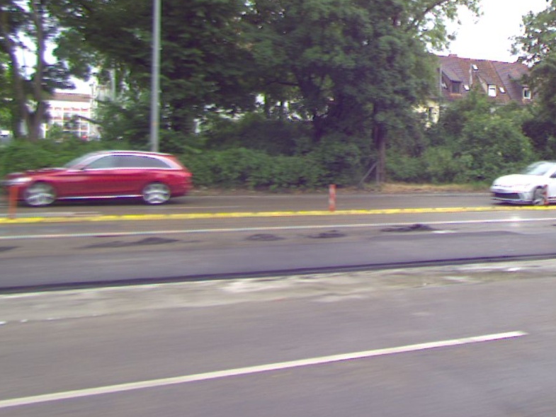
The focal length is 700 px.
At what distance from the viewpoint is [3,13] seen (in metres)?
25.6

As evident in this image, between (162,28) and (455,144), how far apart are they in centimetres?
1376

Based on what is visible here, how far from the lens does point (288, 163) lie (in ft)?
82.2

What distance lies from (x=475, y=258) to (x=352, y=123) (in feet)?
55.6

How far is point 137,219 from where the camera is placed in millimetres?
15493

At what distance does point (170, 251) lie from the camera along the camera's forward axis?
10.4 meters

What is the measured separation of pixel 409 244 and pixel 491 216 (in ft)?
18.4

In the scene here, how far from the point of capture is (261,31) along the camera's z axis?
23884 millimetres

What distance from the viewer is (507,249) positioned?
1086 centimetres

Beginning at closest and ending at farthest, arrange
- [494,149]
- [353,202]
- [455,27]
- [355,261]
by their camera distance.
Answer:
[355,261], [353,202], [494,149], [455,27]

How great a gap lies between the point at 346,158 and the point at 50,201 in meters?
10.6

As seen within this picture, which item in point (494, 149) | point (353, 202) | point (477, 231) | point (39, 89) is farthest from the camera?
point (494, 149)

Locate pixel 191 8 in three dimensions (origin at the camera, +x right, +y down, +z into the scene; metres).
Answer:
(-2.92, -6.73, 24.92)

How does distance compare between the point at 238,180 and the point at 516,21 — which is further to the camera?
the point at 516,21

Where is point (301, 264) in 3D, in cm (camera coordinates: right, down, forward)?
(34, 72, 951)

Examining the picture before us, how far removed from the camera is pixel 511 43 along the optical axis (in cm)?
3764

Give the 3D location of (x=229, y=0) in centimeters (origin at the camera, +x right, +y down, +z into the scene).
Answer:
(-166, -706, 2490)

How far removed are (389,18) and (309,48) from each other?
16.4ft

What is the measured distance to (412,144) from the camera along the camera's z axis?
3171 centimetres

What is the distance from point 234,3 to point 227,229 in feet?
45.3

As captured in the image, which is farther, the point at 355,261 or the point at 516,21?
the point at 516,21

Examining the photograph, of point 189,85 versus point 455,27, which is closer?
point 189,85

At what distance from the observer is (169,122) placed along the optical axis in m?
26.0
